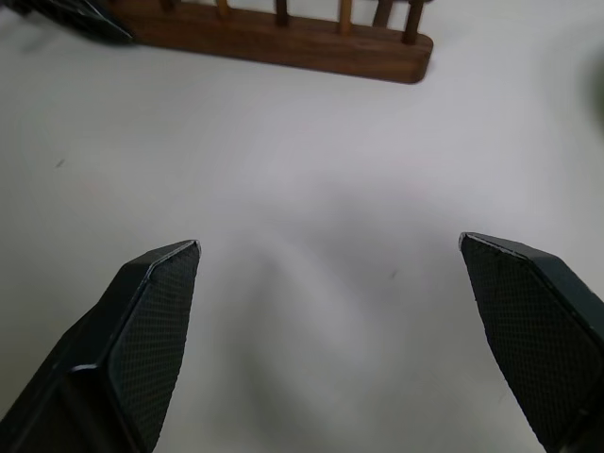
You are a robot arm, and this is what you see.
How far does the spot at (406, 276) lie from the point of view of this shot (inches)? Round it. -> about 6 inches
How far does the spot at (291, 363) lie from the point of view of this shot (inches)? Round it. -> about 5 inches
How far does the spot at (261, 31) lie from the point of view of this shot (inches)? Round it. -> about 9 inches
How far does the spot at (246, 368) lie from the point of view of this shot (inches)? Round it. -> about 5 inches
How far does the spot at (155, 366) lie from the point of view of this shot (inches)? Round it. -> about 3 inches
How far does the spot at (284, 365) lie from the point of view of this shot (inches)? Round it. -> about 5 inches
